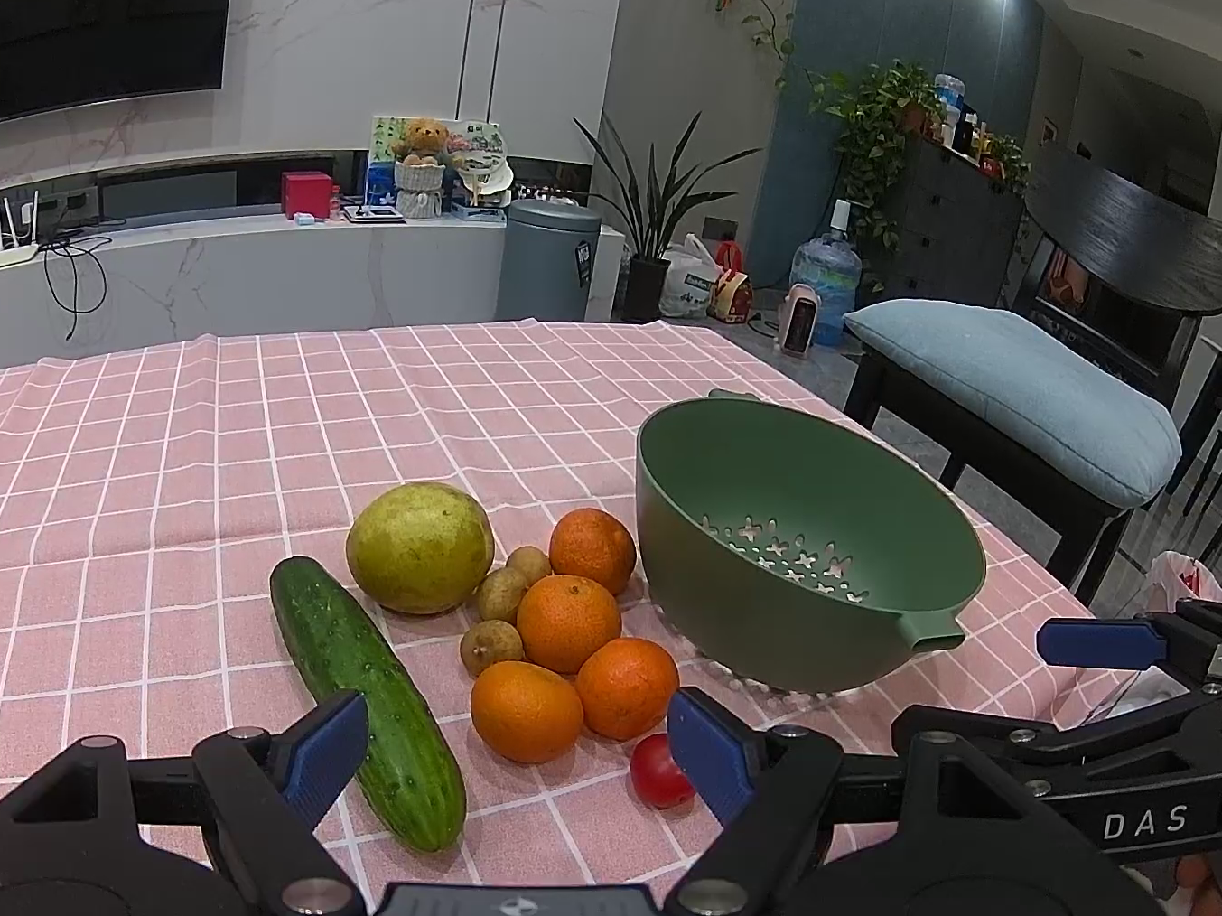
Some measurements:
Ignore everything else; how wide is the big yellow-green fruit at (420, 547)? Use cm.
roughly 6.9 cm
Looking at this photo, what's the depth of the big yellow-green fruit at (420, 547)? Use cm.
29.3 cm from the camera.
